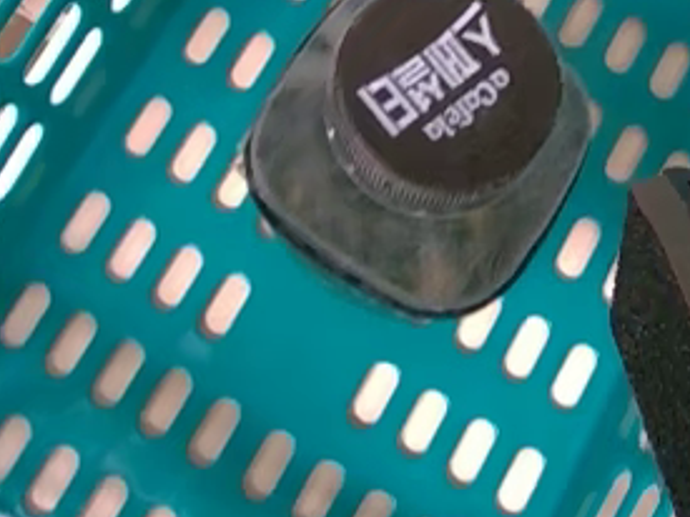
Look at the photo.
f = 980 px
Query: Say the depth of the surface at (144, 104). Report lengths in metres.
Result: 0.329 metres
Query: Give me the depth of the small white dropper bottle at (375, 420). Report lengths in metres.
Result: No small white dropper bottle visible
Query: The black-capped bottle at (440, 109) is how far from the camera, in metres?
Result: 0.161 metres
